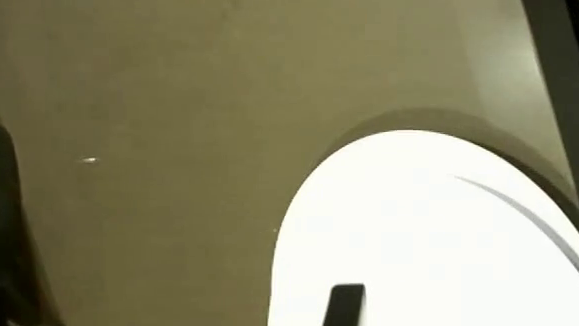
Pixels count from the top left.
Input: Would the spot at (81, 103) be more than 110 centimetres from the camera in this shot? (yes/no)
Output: No.
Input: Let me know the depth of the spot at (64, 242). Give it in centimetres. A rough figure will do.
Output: 60
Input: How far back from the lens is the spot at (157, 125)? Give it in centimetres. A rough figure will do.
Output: 48
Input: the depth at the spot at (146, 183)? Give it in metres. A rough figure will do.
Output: 0.50
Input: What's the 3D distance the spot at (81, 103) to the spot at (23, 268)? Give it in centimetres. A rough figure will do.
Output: 19
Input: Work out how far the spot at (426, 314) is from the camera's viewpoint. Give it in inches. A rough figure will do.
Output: 13
